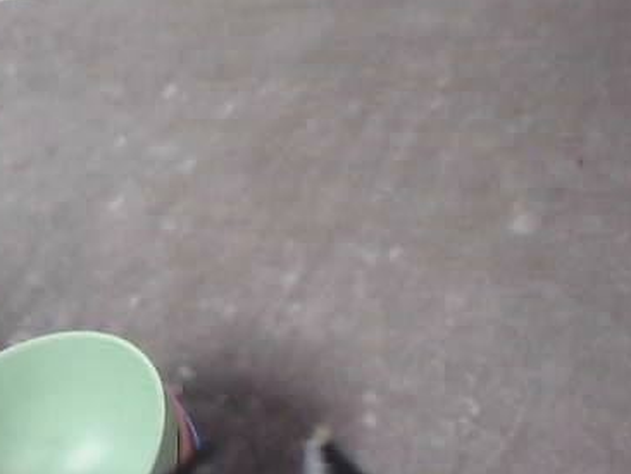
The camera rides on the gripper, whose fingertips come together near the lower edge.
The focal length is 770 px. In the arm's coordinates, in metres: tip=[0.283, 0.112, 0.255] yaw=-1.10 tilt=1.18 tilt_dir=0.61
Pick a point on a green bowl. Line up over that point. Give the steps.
Green bowl: at (31, 454)
Going straight down, the gripper lands: below the picture
Error right in the picture ≈ -0.188 m
Error up in the picture ≈ 0.158 m
Picture right, in the arm's axes = (cos(yaw), sin(yaw)) = (cos(-1.10), sin(-1.10)) = (0.454, -0.891)
Picture up, in the arm's axes = (-sin(yaw), cos(yaw)) = (0.891, 0.454)
Move = error right × picture right + error up × picture up = -0.188 × (0.454, -0.891) + 0.158 × (0.891, 0.454) = (0.055, 0.239) m
New position = tip + move = (0.283, 0.112) + (0.055, 0.239) = (0.338, 0.351) m
Length of the move = √(0.055² + 0.239²) = 0.245 m
Lined up already (within 0.02 m)? 0.245 ≥ 0.02, so no
